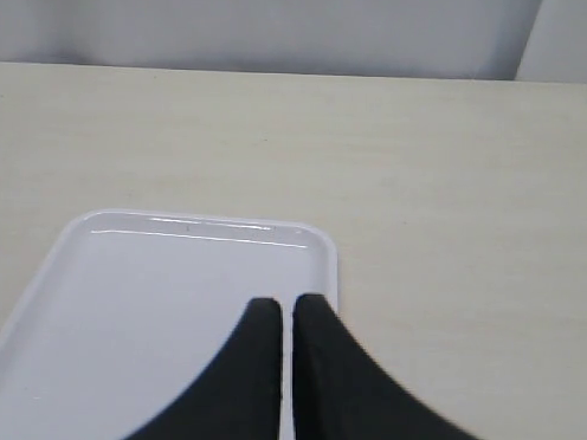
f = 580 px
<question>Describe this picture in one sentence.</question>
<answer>An empty white tray sits on a pale wooden surface, with the two dark fingers of a gripper reaching in from the bottom of the view.</answer>
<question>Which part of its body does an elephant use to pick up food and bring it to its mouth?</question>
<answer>Its trunk</answer>
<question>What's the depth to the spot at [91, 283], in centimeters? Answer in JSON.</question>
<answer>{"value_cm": 36.9}</answer>
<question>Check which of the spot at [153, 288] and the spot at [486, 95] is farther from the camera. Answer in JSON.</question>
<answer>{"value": "spot at [486, 95]"}</answer>
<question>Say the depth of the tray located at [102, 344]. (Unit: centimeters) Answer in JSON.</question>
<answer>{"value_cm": 33.0}</answer>
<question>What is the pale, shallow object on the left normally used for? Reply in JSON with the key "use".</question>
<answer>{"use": "holding or carrying small items"}</answer>
